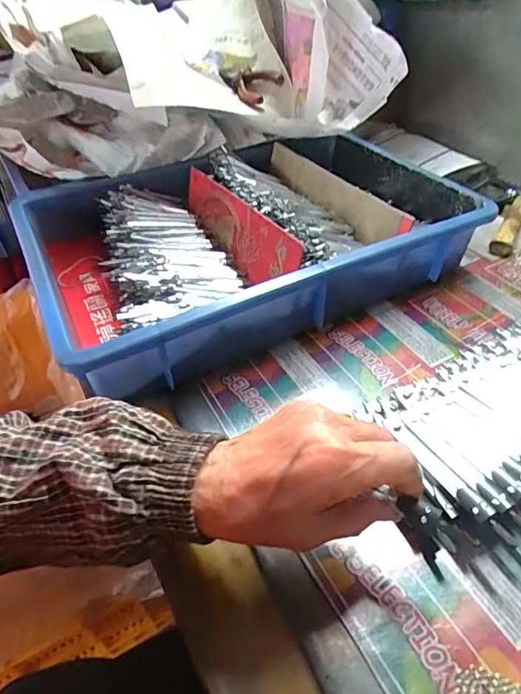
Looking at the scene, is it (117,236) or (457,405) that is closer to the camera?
(457,405)

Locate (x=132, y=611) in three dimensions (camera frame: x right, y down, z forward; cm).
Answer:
(-20.9, 43.2, 73.4)

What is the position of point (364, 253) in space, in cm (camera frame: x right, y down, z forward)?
(9.1, -8.1, 38.4)

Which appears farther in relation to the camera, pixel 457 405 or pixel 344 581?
pixel 457 405

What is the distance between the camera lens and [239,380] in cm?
39.0

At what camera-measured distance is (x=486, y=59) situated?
0.60 metres

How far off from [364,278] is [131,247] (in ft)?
0.78

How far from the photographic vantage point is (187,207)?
52.9 centimetres

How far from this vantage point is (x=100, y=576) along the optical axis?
1.977ft

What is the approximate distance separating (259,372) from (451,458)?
16.9 cm

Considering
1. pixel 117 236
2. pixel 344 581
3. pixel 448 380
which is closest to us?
pixel 344 581

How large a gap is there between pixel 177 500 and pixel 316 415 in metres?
0.08

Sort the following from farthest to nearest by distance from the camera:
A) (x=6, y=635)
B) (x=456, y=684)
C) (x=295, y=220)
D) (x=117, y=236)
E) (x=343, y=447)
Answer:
(x=6, y=635), (x=117, y=236), (x=295, y=220), (x=456, y=684), (x=343, y=447)

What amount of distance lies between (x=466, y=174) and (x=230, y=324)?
0.44m

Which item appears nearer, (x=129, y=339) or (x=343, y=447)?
(x=343, y=447)

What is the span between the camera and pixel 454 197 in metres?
0.47

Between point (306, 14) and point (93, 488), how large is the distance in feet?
1.65

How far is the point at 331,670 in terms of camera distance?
0.24m

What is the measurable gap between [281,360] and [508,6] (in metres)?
0.54

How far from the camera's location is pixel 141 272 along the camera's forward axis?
1.428 feet

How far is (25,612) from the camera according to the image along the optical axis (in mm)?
597

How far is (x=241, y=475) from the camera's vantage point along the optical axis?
0.22 meters

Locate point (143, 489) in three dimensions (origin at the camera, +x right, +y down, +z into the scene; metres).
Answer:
(-0.059, 0.072, 0.227)
